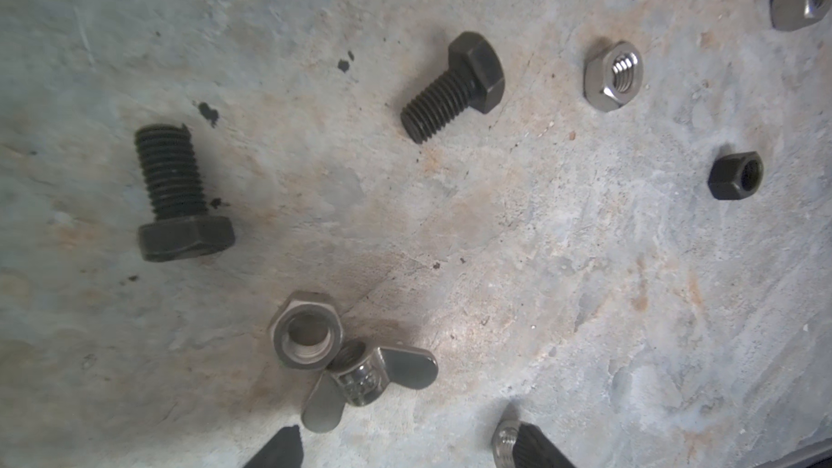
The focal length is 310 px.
Suppose the image is rotated so its right edge becomes the top edge. Would the black screw at column 187, row 232 be above or below the silver nut at column 614, row 70? Format: JSON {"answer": "below"}
For the shortest reach from an image edge to the black screw at column 187, row 232, should the arm enter from the right or left edge? Format: JSON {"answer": "left"}
After a horizontal flip (left swapped with right), which half of the image would the silver nut at column 614, row 70 be in, left or right? Format: JSON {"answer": "left"}
